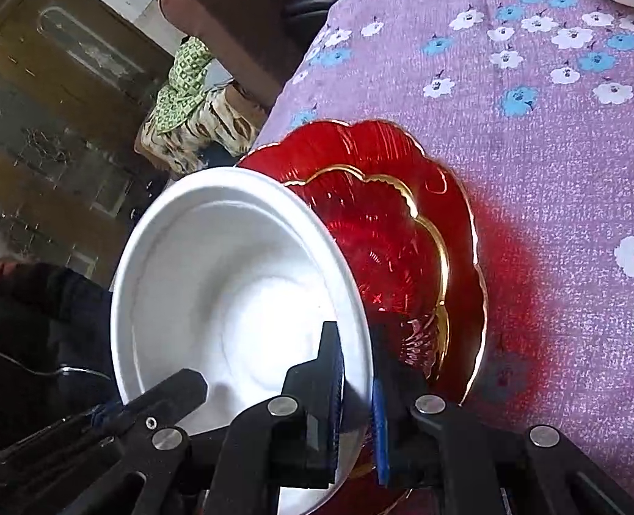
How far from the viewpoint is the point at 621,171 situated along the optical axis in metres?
0.121

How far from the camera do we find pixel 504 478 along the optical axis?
63 mm

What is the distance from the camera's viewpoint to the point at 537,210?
14.3 cm

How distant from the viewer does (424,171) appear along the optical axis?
0.459 feet

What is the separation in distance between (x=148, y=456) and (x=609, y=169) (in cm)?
19.0

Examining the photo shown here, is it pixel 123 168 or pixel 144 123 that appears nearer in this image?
pixel 144 123

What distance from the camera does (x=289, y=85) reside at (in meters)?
0.319

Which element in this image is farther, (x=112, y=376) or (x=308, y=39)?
(x=308, y=39)

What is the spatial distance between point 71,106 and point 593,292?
3201 mm

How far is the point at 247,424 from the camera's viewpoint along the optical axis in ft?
0.240

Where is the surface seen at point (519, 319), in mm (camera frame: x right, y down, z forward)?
(79, 26, 132)

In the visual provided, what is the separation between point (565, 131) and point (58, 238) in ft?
10.169

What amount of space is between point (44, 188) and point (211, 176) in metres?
2.985

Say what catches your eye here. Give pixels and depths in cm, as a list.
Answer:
- white bowl [231, 278]: 17.1 cm
- purple flowered cloth [614, 156]: 12.5 cm

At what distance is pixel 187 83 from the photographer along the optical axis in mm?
1660

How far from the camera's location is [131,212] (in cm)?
283.5

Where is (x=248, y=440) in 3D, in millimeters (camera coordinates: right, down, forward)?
(-14, 37, 68)

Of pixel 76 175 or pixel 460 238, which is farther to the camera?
pixel 76 175
